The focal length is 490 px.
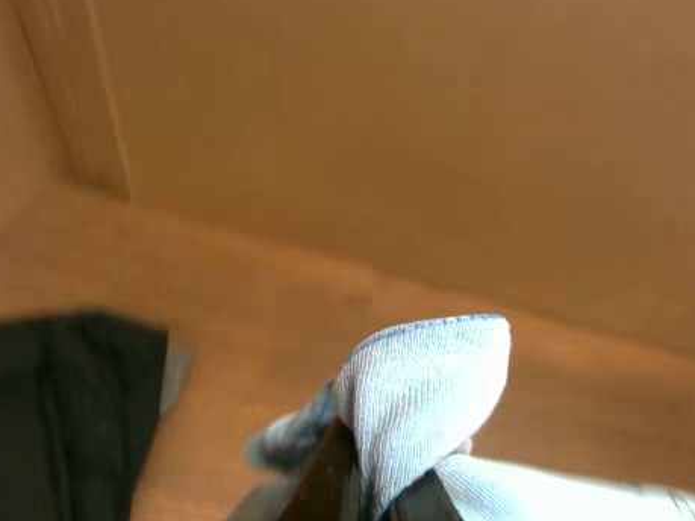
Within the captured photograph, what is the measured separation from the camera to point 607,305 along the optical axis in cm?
72.0

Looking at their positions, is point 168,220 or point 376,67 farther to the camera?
point 168,220

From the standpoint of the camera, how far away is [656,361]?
70.6 centimetres

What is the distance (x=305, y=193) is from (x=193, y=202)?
0.18 meters

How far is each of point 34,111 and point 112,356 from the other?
14.41 inches

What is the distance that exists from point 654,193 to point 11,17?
0.76 metres

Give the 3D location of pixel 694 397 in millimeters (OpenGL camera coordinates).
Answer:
(501, -198, -676)

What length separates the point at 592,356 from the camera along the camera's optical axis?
27.23 inches

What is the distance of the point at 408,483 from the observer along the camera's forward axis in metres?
0.07

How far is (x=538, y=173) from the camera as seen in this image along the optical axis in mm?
582

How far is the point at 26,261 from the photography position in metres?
0.64

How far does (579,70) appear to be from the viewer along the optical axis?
48.2cm

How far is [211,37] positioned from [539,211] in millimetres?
440

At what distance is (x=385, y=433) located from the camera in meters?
0.08

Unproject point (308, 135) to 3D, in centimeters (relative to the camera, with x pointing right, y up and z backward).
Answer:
(-4.7, 15.4, -61.0)

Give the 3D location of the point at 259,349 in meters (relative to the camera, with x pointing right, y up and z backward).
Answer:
(-0.107, -0.109, -0.613)

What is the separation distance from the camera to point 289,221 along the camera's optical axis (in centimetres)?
72.8

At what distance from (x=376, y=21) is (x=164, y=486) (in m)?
0.51

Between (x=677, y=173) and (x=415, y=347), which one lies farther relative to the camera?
(x=677, y=173)

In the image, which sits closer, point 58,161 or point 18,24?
point 18,24

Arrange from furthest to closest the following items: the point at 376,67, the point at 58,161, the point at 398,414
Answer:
the point at 58,161, the point at 376,67, the point at 398,414

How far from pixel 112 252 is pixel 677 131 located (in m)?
0.69

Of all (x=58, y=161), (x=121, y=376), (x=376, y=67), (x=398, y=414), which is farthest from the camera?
(x=58, y=161)
